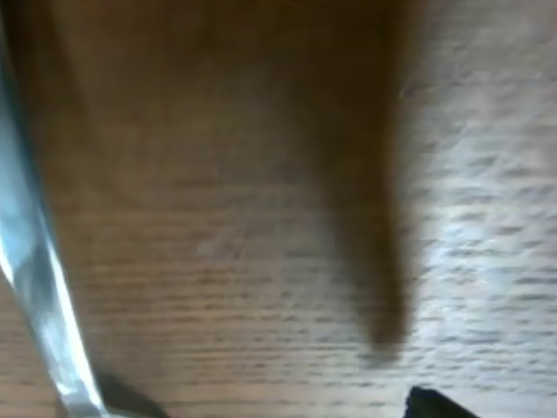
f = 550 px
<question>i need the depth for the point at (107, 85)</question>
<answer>7.2 cm</answer>
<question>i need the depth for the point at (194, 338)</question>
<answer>10.2 cm</answer>
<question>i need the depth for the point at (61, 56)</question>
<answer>6.9 cm</answer>
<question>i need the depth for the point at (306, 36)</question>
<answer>7.0 cm</answer>
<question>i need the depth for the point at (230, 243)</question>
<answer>8.9 cm</answer>
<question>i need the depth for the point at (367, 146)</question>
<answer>8.0 cm</answer>
